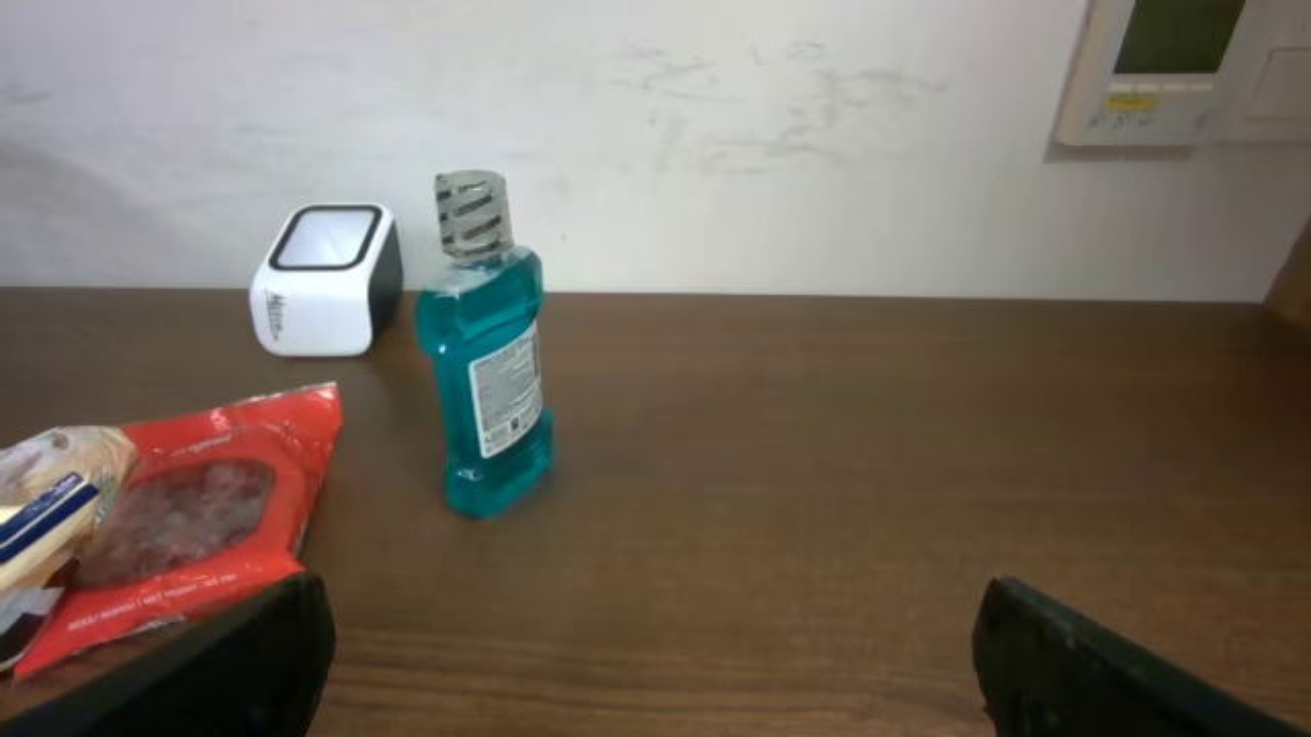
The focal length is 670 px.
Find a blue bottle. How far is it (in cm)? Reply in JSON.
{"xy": [480, 304], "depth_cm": 30.1}
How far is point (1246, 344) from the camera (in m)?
0.546
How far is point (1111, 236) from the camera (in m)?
0.592
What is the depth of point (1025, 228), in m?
0.591
